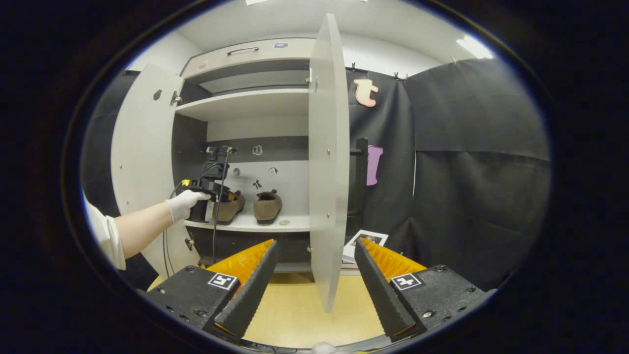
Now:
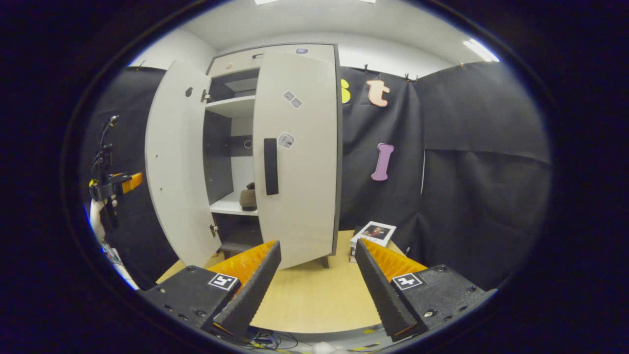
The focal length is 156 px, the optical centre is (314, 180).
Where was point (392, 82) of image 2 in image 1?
[380, 81]
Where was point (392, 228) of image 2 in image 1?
[384, 236]
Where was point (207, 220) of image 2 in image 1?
[181, 233]
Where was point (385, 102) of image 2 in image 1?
[373, 102]
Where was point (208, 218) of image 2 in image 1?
[182, 231]
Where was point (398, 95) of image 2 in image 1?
[387, 94]
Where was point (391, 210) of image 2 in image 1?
[382, 216]
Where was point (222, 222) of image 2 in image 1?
[198, 236]
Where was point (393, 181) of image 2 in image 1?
[383, 186]
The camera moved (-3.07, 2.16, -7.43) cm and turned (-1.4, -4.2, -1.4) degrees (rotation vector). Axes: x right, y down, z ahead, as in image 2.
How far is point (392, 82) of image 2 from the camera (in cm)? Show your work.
In image 1: (380, 81)
Lens distortion: too large to triangulate
Depth: about 89.0 cm
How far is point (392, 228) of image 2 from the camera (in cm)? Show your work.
In image 1: (384, 236)
Lens distortion: too large to triangulate
Depth: about 78.8 cm
